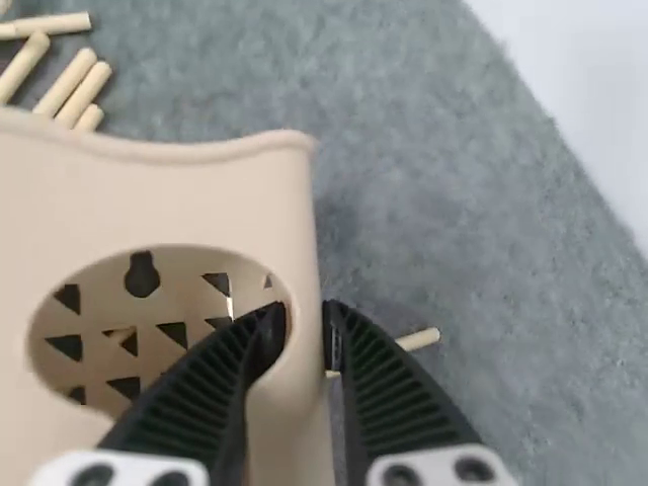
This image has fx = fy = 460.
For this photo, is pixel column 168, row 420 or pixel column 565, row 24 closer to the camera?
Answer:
pixel column 168, row 420
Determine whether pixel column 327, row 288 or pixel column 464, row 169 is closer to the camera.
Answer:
pixel column 327, row 288
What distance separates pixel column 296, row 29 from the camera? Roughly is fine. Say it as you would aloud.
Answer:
twenty-two centimetres
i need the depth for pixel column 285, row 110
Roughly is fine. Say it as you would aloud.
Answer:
twenty-one centimetres
